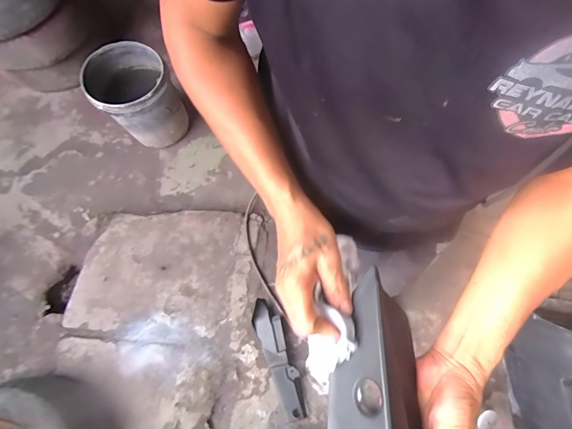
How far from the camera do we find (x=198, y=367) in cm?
122.6

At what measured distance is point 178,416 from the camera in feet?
3.848

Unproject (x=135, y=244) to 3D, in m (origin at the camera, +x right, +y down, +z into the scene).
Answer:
(-0.598, 0.115, 1.385)

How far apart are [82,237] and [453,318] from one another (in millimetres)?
1562

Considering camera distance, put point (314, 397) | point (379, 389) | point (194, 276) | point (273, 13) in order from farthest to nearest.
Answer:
point (194, 276) > point (314, 397) > point (379, 389) > point (273, 13)

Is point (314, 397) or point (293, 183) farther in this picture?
point (314, 397)

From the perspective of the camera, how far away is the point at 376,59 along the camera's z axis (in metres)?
0.201

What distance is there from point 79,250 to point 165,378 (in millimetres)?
675

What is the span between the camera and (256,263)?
133.4 cm

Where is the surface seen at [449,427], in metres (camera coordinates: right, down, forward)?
(0.151, 0.194, 0.288)

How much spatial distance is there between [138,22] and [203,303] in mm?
1397

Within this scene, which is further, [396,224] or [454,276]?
[454,276]

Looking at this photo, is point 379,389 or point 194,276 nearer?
point 379,389

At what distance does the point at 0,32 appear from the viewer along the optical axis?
4.177ft

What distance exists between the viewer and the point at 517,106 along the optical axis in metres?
0.182

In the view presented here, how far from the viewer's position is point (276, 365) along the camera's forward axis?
1.175 meters

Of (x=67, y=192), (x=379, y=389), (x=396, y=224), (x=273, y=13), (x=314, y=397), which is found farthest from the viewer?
(x=67, y=192)

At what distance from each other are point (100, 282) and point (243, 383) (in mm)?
673

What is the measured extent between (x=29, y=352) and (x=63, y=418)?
0.339m

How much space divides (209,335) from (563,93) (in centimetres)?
129.4

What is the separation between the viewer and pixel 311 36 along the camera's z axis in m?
0.208

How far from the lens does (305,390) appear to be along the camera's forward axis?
45.62 inches

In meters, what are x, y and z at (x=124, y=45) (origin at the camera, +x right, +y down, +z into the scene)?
(-0.605, -0.649, 1.272)
